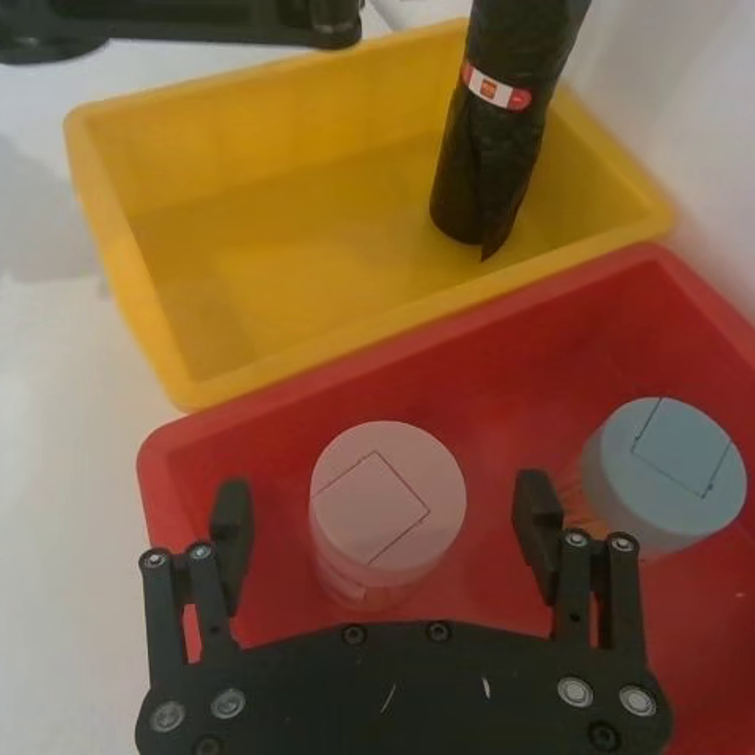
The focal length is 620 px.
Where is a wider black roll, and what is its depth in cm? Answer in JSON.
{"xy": [521, 40], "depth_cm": 24.4}
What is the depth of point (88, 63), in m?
0.409
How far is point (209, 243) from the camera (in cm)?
34.1
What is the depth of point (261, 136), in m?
0.338
